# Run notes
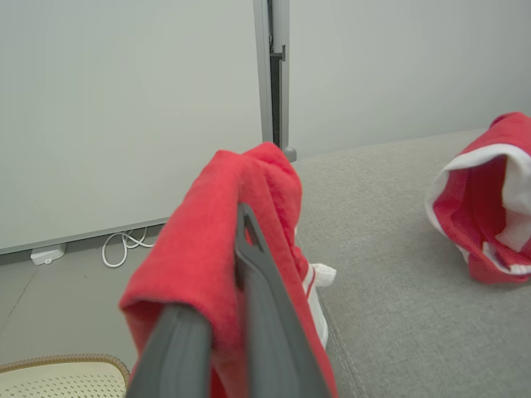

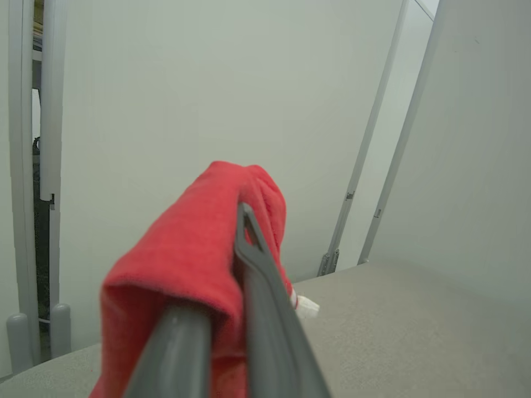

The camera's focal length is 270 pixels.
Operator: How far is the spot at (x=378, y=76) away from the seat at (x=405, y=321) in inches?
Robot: Approx. 33 inches.
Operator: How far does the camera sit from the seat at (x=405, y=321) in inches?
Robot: Approx. 23 inches.
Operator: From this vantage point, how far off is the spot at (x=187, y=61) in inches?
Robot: Approx. 22 inches.
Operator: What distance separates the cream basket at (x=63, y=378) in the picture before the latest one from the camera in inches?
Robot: Approx. 16 inches.
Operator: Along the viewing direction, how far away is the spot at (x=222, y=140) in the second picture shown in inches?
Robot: Approx. 27 inches.
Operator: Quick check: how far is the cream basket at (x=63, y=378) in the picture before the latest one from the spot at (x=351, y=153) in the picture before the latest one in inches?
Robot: Approx. 25 inches.
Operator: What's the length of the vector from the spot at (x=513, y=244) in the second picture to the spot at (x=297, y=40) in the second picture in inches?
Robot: Approx. 32 inches.
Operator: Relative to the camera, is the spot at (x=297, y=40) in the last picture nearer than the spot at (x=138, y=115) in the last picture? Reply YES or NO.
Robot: NO.
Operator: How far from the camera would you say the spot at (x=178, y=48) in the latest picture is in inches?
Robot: Approx. 21 inches.
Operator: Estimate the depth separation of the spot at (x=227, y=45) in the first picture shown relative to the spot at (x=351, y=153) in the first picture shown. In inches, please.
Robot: Approx. 4 inches.
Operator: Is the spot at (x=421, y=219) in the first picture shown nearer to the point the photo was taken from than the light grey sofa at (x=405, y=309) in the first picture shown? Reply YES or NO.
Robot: NO.
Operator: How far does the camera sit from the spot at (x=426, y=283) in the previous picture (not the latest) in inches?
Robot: Approx. 10 inches.
